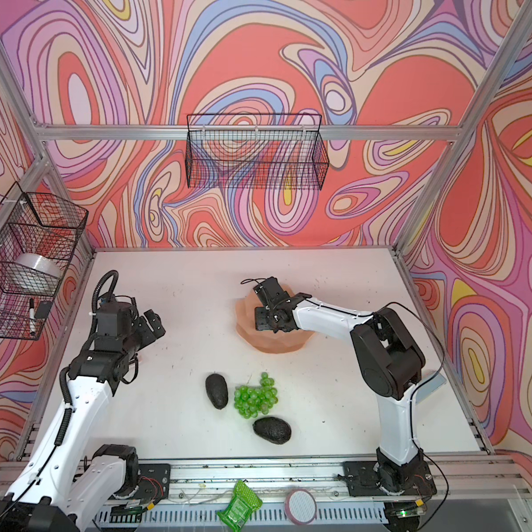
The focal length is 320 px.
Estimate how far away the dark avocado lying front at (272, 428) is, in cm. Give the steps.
Real size ≈ 8.9 cm
Edges: (255, 420), (289, 437)
Size in pixels = √((289 − 255)² + (437 − 420)²) = 38 px
Distance = focal length × real size ÷ size in pixels = 320 × 8.9 ÷ 38 = 74.9 cm
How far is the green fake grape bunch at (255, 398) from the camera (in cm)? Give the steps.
Real size ≈ 11.4 cm
Edges: (236, 409), (274, 387)
Size in pixels = √((274 − 236)² + (409 − 387)²) = 44 px
Distance = focal length × real size ÷ size in pixels = 320 × 11.4 ÷ 44 = 82.9 cm
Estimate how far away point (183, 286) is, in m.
1.129
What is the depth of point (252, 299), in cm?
103.6
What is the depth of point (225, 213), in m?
1.171
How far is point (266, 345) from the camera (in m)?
0.967
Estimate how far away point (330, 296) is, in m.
1.103
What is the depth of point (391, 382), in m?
0.526
